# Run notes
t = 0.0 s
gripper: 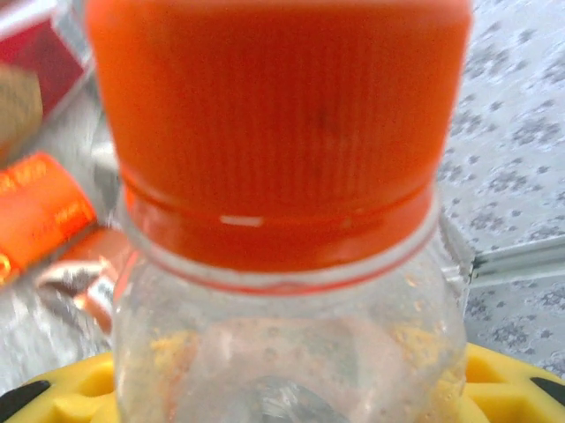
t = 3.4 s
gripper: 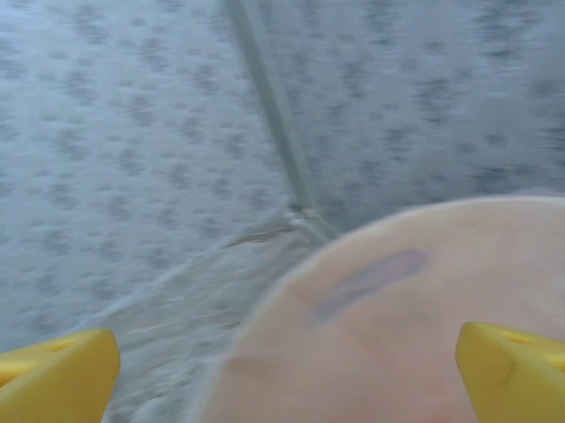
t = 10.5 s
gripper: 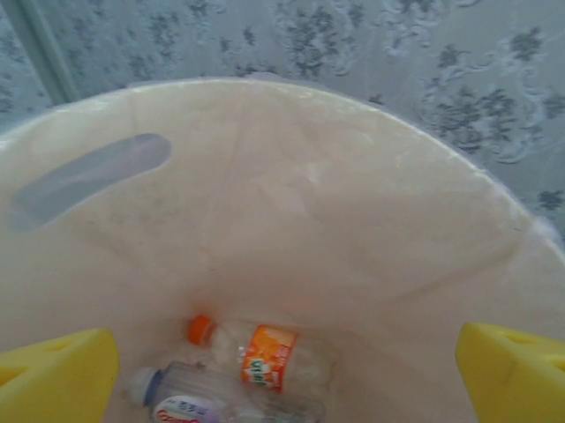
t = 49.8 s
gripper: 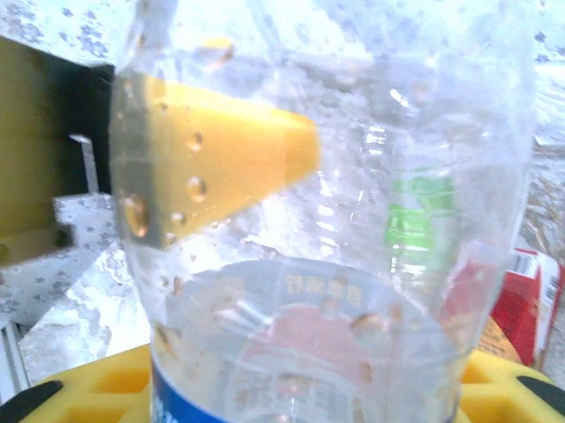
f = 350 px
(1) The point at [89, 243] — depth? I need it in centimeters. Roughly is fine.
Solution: 62 centimetres
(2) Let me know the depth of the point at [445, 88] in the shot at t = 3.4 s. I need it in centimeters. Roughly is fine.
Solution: 28 centimetres
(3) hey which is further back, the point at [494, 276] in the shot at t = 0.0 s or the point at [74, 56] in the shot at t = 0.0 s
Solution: The point at [494, 276] in the shot at t = 0.0 s
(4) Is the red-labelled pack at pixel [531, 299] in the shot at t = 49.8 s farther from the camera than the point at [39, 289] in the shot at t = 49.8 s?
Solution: No
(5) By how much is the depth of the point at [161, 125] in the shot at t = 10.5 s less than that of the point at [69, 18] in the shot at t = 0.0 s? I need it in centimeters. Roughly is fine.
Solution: 6 centimetres
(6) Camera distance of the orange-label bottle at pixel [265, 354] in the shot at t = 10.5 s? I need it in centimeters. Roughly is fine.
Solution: 33 centimetres
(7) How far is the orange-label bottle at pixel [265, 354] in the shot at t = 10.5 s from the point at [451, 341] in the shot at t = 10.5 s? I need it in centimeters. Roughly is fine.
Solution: 19 centimetres
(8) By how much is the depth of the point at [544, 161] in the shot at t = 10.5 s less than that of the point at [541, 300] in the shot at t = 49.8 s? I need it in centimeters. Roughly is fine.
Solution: 4 centimetres
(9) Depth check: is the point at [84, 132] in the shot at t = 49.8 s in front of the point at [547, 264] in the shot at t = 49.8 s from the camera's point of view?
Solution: Yes
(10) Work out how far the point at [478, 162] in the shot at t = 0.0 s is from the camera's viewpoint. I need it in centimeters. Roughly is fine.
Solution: 51 centimetres
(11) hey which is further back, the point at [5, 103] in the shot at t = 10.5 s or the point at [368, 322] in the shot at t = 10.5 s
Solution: The point at [5, 103] in the shot at t = 10.5 s
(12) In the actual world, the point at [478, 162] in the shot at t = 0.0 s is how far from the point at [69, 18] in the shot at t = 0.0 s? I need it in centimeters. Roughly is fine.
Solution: 52 centimetres
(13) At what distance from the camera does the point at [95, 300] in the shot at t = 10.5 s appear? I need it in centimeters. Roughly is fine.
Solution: 23 centimetres
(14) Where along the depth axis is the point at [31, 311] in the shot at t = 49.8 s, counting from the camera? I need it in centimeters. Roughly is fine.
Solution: 59 centimetres
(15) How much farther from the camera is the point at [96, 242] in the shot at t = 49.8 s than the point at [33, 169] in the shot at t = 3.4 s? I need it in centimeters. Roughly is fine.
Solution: 11 centimetres
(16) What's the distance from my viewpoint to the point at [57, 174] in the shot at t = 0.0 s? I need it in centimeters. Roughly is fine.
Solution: 21 centimetres
